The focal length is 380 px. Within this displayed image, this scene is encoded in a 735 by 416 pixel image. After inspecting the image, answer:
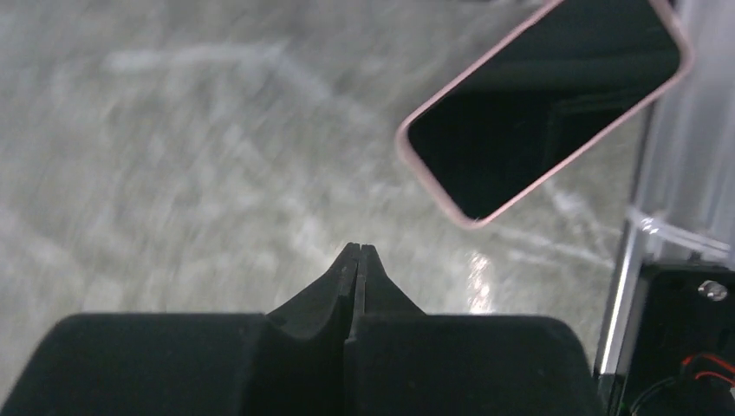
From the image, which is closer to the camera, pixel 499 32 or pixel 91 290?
pixel 499 32

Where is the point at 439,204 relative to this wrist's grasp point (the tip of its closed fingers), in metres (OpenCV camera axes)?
(0.045, -0.020, 0.078)

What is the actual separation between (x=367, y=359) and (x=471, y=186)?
19.2 cm

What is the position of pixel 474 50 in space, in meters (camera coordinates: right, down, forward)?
(0.056, -0.087, 0.208)

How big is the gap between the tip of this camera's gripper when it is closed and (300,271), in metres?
0.100

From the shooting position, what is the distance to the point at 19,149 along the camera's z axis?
0.731ft

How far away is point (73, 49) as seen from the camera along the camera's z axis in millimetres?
211

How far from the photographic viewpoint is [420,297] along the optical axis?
0.240 metres

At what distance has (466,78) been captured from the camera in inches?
7.92

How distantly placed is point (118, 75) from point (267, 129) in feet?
0.295

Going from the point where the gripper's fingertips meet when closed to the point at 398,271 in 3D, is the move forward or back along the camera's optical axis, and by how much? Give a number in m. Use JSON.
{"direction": "forward", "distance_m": 0.087}

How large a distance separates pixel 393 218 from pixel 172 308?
156 mm

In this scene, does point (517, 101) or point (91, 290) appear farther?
point (91, 290)

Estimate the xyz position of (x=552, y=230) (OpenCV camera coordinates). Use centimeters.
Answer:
(10.9, 1.5, 22.9)

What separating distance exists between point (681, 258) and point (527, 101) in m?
0.144

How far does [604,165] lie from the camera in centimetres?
22.1

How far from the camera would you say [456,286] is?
23.8 centimetres

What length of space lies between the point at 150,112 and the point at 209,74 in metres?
0.042

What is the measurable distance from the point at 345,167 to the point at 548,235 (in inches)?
5.14

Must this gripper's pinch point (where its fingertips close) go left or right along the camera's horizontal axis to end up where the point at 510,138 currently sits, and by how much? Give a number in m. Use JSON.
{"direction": "right", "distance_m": 0.081}

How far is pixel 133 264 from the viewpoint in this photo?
0.780 ft

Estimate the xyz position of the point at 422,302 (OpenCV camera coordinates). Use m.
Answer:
(0.031, 0.061, 0.240)

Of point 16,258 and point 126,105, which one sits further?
point 16,258

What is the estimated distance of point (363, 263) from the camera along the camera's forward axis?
121mm

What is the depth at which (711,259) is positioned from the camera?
0.761 ft
